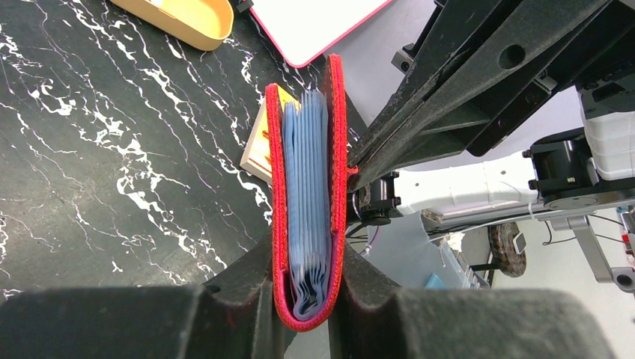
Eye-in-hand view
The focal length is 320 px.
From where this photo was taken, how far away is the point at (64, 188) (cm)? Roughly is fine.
About 36 cm from the camera.

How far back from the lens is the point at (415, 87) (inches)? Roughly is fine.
Looks like 5 in.

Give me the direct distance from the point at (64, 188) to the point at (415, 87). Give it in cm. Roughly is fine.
About 39 cm apart.

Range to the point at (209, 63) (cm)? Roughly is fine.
That's 53 cm.

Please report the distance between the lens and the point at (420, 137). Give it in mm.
The point at (420, 137) sits about 160 mm away.

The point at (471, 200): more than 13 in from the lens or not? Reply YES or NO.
YES.

